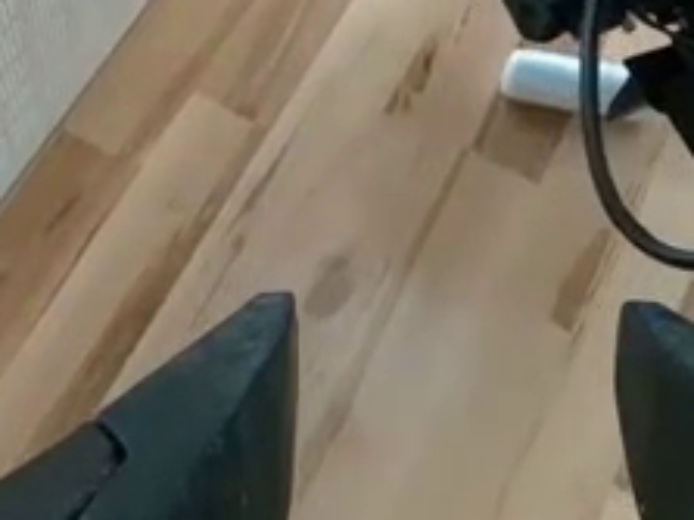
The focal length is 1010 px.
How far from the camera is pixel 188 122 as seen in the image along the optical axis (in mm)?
504

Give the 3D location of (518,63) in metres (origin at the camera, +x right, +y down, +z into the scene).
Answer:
(0.088, -0.101, 0.510)

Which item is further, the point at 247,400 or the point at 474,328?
the point at 474,328

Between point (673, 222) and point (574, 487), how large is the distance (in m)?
0.147

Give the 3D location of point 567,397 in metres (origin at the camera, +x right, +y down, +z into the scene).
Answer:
(0.105, 0.064, 0.481)

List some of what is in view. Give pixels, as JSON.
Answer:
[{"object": "tube", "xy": [561, 76]}]

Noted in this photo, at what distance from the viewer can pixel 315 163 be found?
0.505 m

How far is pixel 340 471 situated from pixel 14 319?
0.535ft

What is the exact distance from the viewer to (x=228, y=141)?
1.651ft

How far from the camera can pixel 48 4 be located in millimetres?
395

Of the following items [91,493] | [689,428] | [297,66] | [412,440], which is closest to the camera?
[91,493]

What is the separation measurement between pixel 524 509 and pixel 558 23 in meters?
0.222

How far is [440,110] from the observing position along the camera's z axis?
52.2cm

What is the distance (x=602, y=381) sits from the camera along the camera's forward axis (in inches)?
19.12

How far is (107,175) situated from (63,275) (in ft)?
0.174

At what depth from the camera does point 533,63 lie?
1.669ft

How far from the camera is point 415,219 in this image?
0.501m

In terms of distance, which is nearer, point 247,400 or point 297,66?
point 247,400
